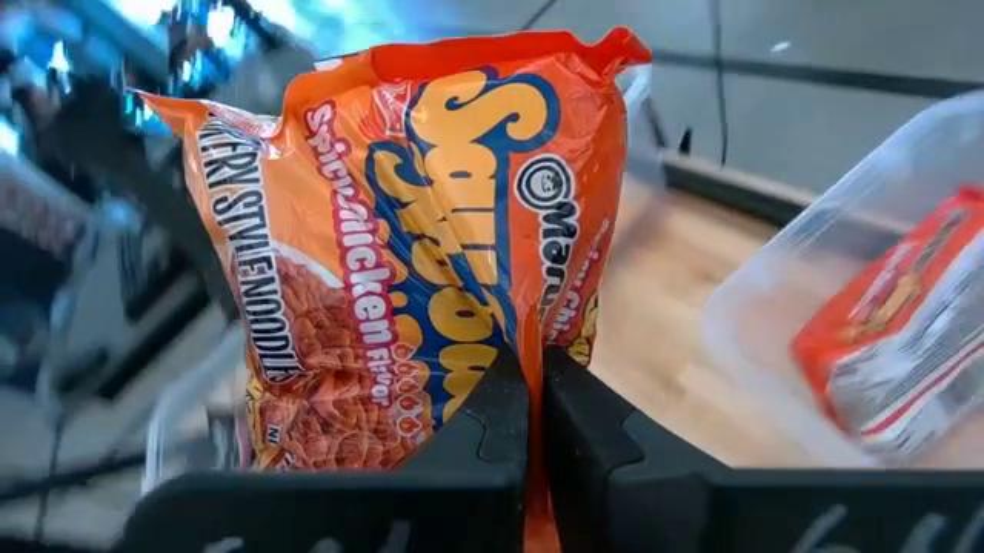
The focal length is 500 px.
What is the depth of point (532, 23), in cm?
285.6
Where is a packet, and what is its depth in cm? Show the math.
Position in the image: (408, 205)
Opposite edges: (199, 211), (595, 289)
Apparent size = sqrt((595 - 199)^2 + (289 - 211)^2) = 404 px
Actual size ≈ 9.5 cm
Depth = focal length * actual size / apparent size = 500 * 9.5 / 404 = 11.8 cm
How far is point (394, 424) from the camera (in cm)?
11.5
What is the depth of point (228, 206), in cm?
11.8
